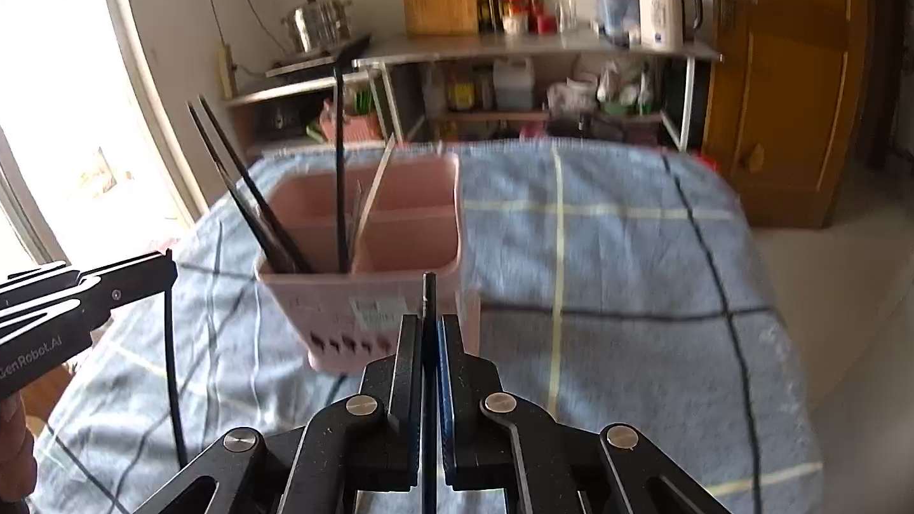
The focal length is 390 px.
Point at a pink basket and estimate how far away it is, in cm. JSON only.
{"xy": [348, 319], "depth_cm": 27.1}
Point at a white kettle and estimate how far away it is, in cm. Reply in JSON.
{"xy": [662, 1], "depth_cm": 82.4}
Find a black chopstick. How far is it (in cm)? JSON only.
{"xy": [277, 228], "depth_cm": 28.1}
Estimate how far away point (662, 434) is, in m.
0.207
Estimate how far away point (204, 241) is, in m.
0.516
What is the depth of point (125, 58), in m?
1.025
